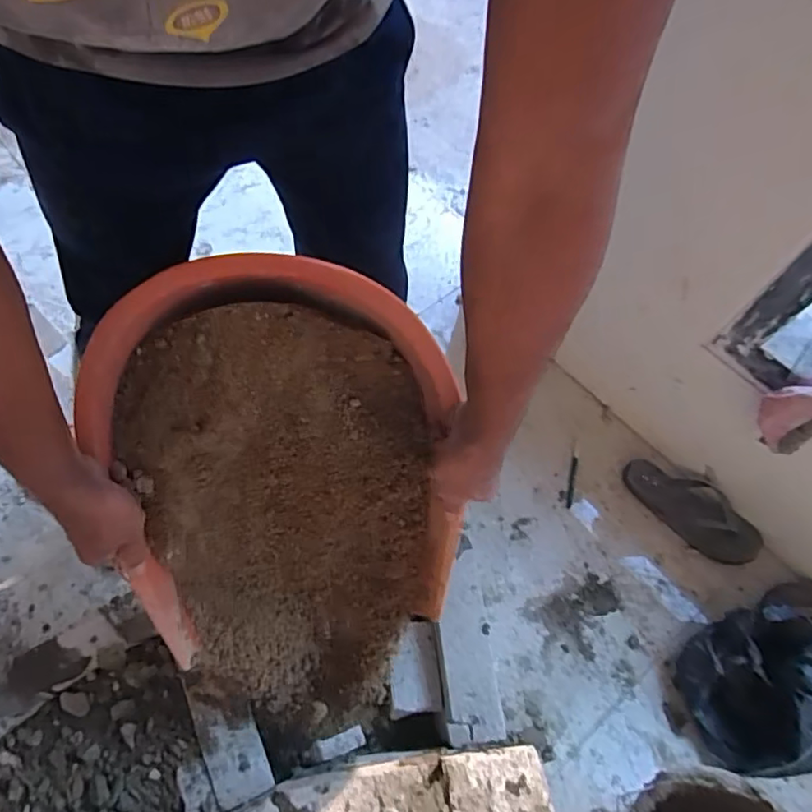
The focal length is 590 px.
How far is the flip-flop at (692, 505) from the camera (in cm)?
112.3
